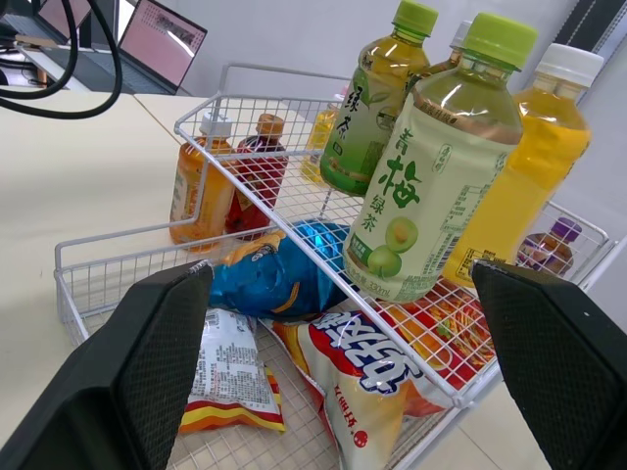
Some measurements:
[request] A curtain drawn across the picture starting from the left side would cover which first, the dark red bottle at [240, 219] or the white cap at [575, 66]?
[reply] The dark red bottle
[request] Is the x-value of the dark red bottle at [240, 219] larger than that of the white cap at [575, 66] in the image?
[reply] No
[request] If a cord tied at the lens exactly reached the dark red bottle at [240, 219], would it be too short for the white cap at [575, 66]?
[reply] No
[request] Applying a synthetic depth-of-field filter focused right near the lens, which would lose less detail, the white cap at [575, 66] or the dark red bottle at [240, 219]?
[reply] The white cap
